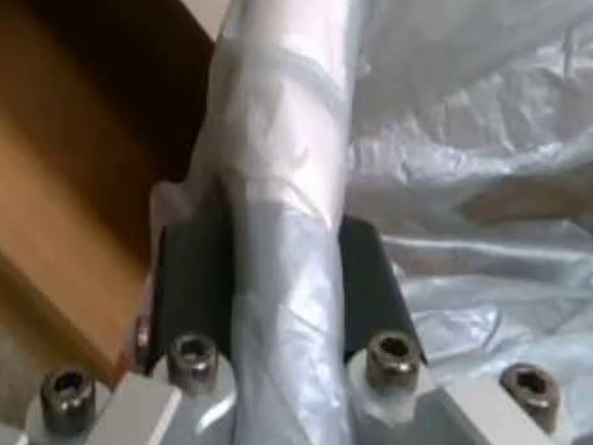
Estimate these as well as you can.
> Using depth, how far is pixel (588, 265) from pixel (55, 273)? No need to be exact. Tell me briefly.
Estimated: 37 centimetres.
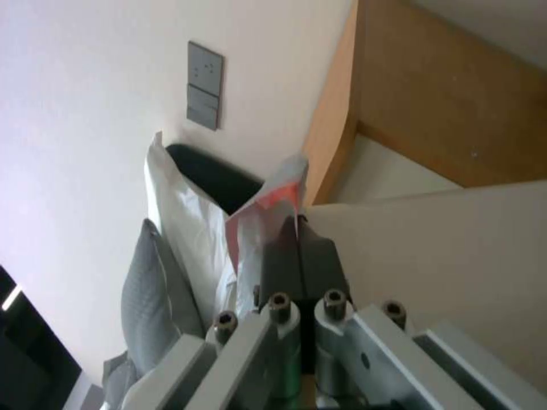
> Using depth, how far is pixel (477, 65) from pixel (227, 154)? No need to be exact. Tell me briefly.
Estimated: 61 centimetres.
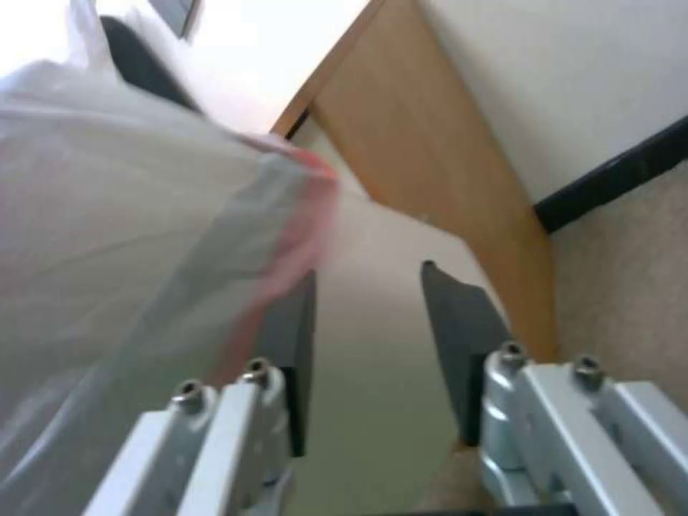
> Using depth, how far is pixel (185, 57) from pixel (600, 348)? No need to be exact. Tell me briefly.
Estimated: 84 centimetres.
